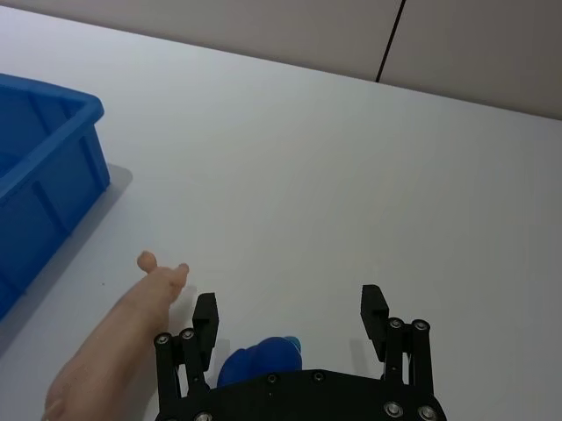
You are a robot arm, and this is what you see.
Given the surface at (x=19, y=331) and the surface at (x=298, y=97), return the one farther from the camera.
Given the surface at (x=19, y=331) and the surface at (x=298, y=97), the farther one from the lens is the surface at (x=298, y=97).

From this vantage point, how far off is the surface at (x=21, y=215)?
The camera is separated from the surface at (x=21, y=215) by 19.4 centimeters.

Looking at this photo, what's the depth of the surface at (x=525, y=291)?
The surface at (x=525, y=291) sits 26.0 centimeters from the camera.

